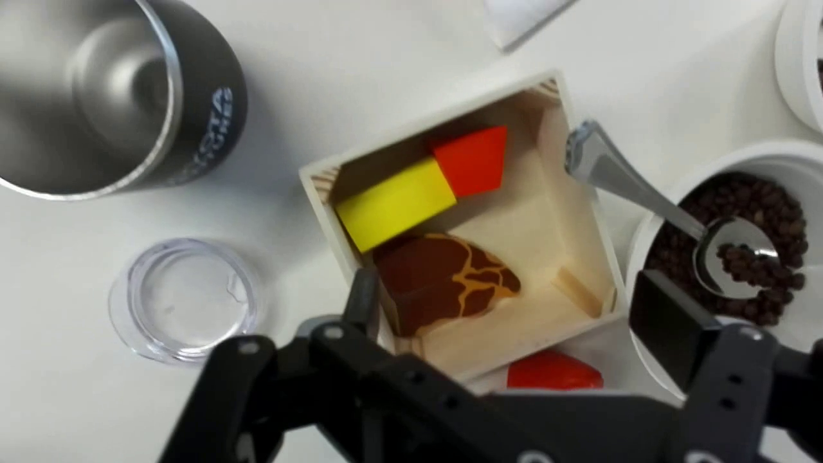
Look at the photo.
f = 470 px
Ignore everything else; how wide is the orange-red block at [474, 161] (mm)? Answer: 33 millimetres wide.
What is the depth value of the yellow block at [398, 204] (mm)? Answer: It's about 252 millimetres away.
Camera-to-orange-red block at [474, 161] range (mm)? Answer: The orange-red block at [474, 161] sits about 243 millimetres away.
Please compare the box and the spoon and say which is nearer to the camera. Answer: It's the spoon.
